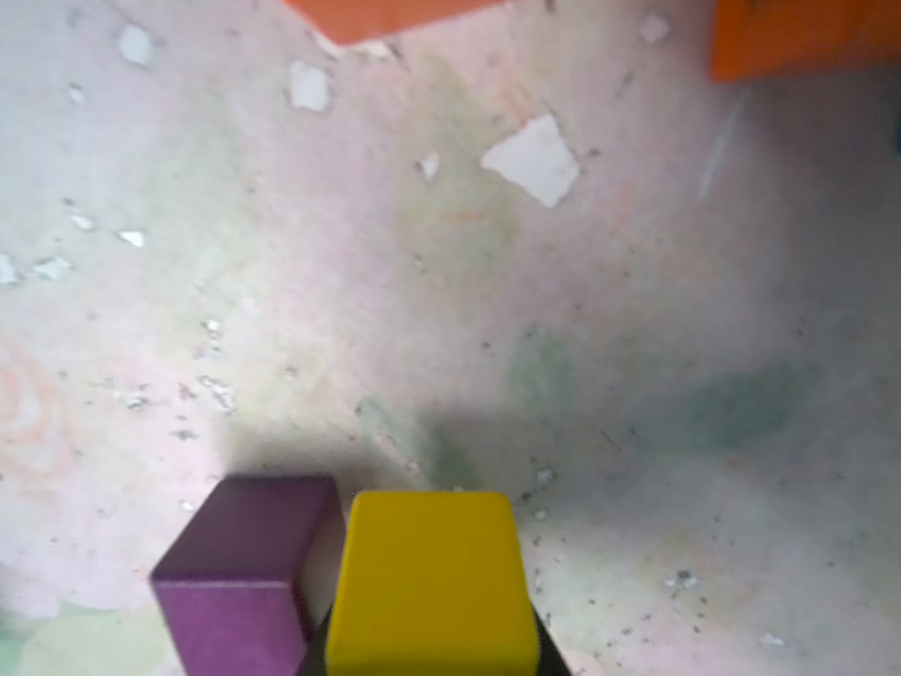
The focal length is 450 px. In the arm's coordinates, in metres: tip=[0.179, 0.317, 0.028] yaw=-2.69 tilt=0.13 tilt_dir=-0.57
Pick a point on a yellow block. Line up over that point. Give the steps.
Yellow block: pixel (433, 648)
Where the gripper would land: (422, 541)
Offset right in the image ≈ 0.004 m
Offset up in the image ≈ 0.027 m, ignoring height (the point only appears below the landing spot because of the viewpoint)
Image right, in the arm's axes = (cos(yaw), sin(yaw)) = (cos(-2.69), sin(-2.69)) = (-0.900, -0.436)
Image up, in the arm's axes = (-sin(yaw), cos(yaw)) = (0.436, -0.900)
Move = offset right · image right + offset up · image up = 0.004 · (-0.900, -0.436) + 0.027 · (0.436, -0.900) = (0.008, -0.026) m
Goal = tip + move = (0.179, 0.317) + (0.008, -0.026) = (0.187, 0.291) m
Length of the move = √(0.008² + (-0.026)²) = 0.027 m
Lined up before the move (within 0.02 m)? 0.027 ≥ 0.02, so no
